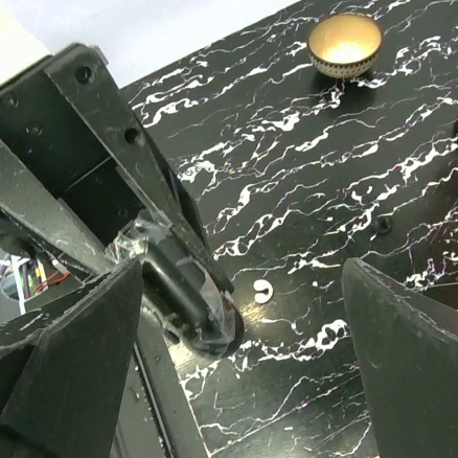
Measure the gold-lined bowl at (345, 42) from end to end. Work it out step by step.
True size: about 10.4 cm
Opposite edges: (307, 46), (380, 46)
Size in the image = 380 - 307 = 73 px
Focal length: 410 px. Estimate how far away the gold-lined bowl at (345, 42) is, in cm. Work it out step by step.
Depth = focal length * true size / size in the image = 410 * 10.4 / 73 = 58.4 cm
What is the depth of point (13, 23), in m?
0.17
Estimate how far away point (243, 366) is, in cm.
47.6
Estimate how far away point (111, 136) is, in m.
0.18
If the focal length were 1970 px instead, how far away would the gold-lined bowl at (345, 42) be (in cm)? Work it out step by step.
Depth = focal length * true size / size in the image = 1970 * 10.4 / 73 = 280.7 cm
